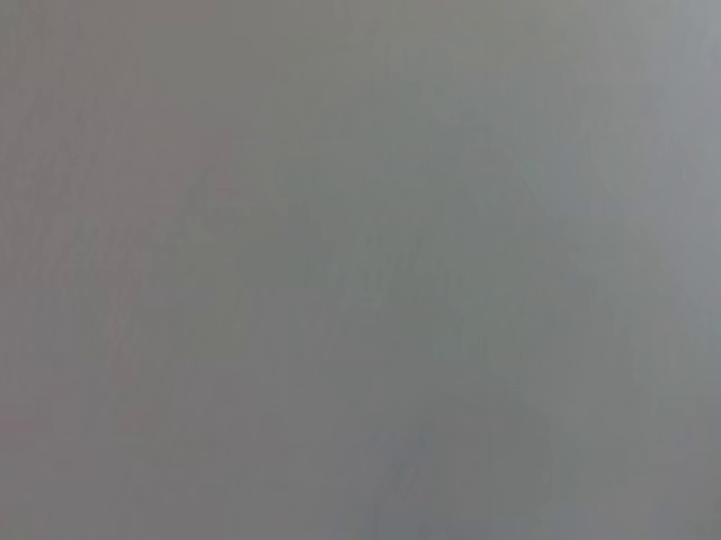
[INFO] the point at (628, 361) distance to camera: 60.7 centimeters.
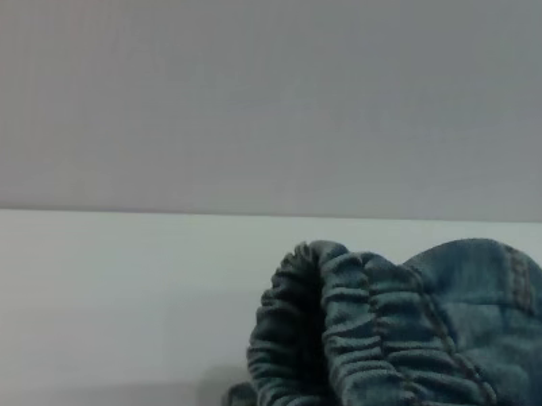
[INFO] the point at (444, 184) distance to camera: 43.1 centimeters.
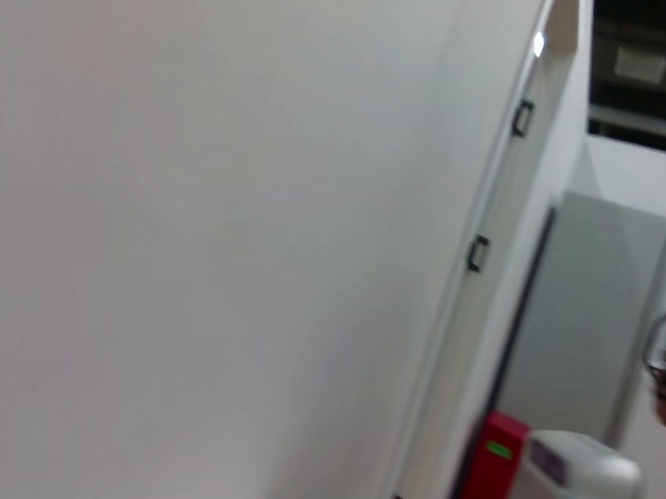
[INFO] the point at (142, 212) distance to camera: 40.6 centimeters.
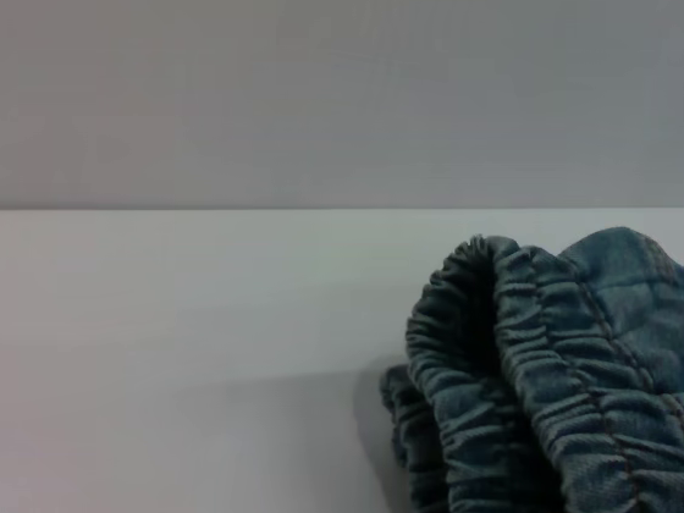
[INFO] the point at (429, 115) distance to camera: 37.2 centimeters.
